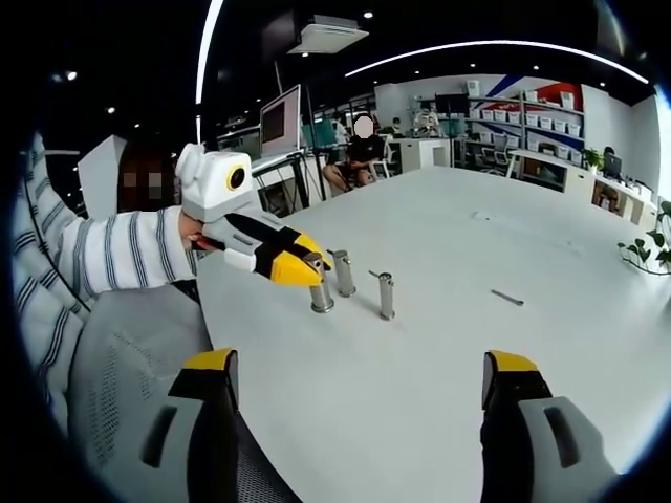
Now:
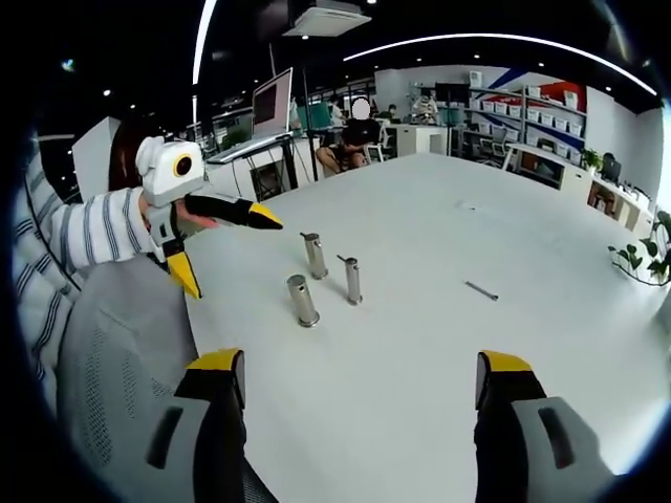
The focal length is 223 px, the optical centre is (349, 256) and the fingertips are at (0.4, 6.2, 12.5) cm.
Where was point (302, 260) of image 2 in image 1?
[330, 278]
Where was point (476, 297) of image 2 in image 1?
[502, 304]
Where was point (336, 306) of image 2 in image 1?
[367, 322]
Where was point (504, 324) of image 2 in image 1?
[530, 328]
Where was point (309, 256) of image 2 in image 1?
[337, 273]
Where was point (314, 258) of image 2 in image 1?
[341, 275]
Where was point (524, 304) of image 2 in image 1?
[546, 307]
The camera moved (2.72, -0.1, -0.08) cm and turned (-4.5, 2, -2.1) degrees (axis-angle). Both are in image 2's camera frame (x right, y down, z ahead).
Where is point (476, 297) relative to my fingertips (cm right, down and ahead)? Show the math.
In image 1: (502, 304)
Lens distortion: too large to triangulate
Depth by eye ≈ 25.5 cm
Right of the camera ≈ 16.6 cm
Down from the camera ≈ 5.3 cm
Offset = (right, down, depth) − fingertips = (16.6, 5.3, 25.5) − (0.4, 6.2, 12.5) = (16.2, -0.9, 13.0) cm
Between the fingers? no
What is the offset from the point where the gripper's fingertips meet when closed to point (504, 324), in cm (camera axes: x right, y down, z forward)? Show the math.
In image 1: (530, 328)
Lens distortion: too large to triangulate
Depth by eye ≈ 21.3 cm
Right of the camera ≈ 18.8 cm
Down from the camera ≈ 8.2 cm
Offset = (right, down, depth) − fingertips = (18.8, 8.2, 21.3) − (0.4, 6.2, 12.5) = (18.4, 2.0, 8.8) cm
Between the fingers? no
